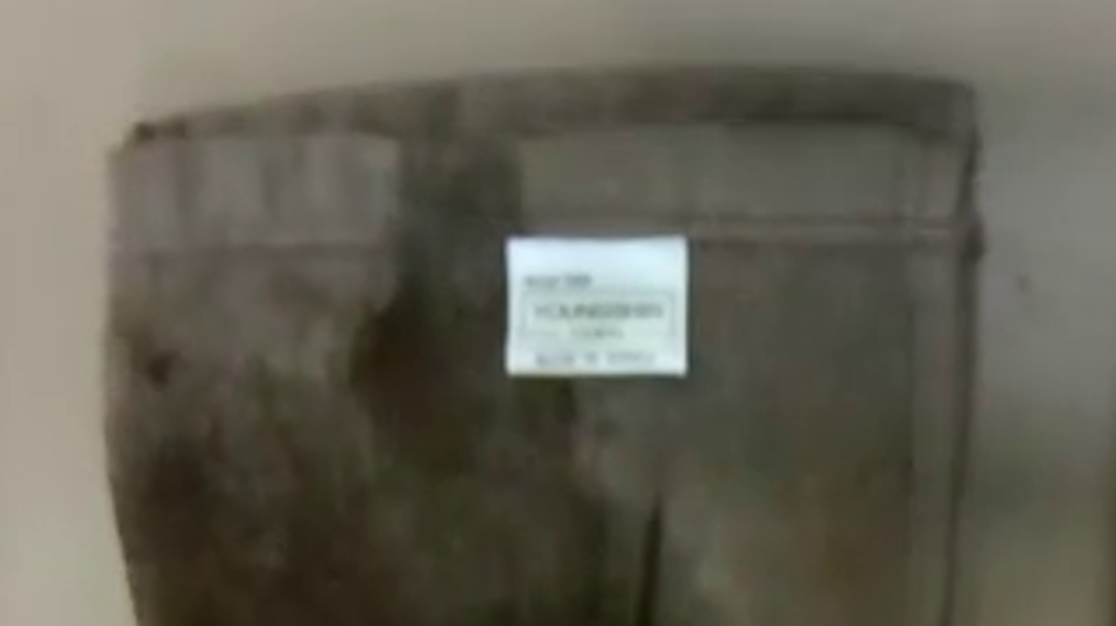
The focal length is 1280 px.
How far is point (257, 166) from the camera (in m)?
0.218
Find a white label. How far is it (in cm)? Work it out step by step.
Location: (592, 302)
Opposite edges: (509, 306), (687, 306)
Apparent size = 687 - 509 = 178 px
Real size ~ 3.1 cm
Distance = focal length * real size / apparent size = 1280 * 3.1 / 178 = 22.3 cm
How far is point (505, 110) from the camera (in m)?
0.215
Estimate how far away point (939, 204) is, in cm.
20.1
